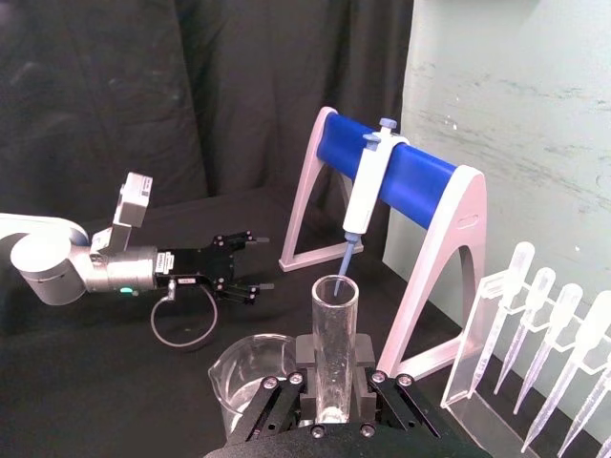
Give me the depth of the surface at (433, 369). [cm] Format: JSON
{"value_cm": 48.3}
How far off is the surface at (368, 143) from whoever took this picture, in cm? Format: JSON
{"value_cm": 42.5}
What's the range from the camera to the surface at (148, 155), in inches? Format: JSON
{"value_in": 32.0}
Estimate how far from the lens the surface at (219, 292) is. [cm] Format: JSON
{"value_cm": 47.6}
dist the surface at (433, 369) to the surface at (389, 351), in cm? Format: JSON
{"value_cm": 9.0}
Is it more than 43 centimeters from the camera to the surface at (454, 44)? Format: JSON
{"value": true}
